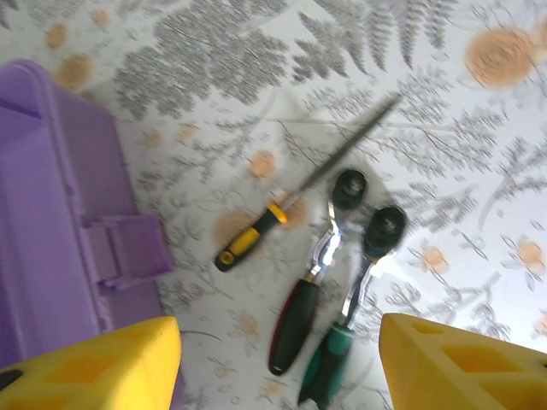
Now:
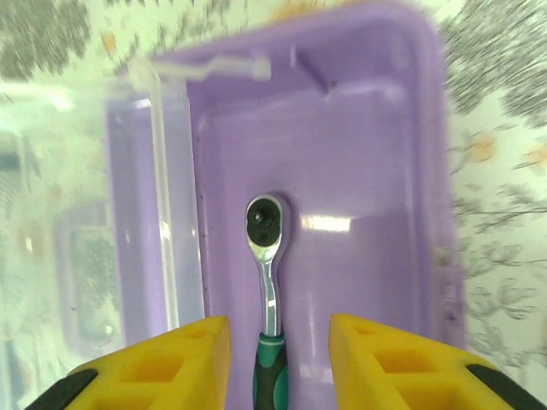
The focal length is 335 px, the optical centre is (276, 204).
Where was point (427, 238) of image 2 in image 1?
[139, 204]
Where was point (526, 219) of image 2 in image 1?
[186, 175]
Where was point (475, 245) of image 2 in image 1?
[165, 200]
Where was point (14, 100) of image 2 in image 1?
out of view
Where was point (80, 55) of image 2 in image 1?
out of view
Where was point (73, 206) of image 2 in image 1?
out of view
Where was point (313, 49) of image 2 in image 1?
[2, 97]
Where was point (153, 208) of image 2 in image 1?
out of view
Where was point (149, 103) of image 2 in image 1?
out of view
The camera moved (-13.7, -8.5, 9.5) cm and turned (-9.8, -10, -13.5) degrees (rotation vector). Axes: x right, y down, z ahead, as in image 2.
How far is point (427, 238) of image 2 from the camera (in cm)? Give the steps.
Same point in image 1: (139, 204)
Lens distortion: small
Without the rotation = (139, 204) rotated by (9.8, 10, 13.5) degrees = (211, 124)
Disparity in x = 211 - 427 = -216 px
Pixels from centre = 211 - 276 = -65 px
Depth = (focal length × move right - pixels from centre × move ahead) / disparity = (335 × (-13.7) - (-65) × 9.5) / (-216) = (-4589.5 - (-617.5)) / (-216) = -3972 / (-216) = 18.4 cm
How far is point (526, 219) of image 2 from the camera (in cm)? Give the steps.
Same point in image 1: (186, 175)
Lens distortion: small
Without the rotation = (186, 175) rotated by (9.8, 10, 13.5) degrees = (260, 104)
Disparity in x = 260 - 526 = -266 px
Pixels from centre = 260 - 276 = -16 px
Depth = (focal length × move right - pixels from centre × move ahead) / disparity = (335 × (-13.7) - (-16) × 9.5) / (-266) = (-4589.5 - (-152)) / (-266) = -4437.5 / (-266) = 16.7 cm
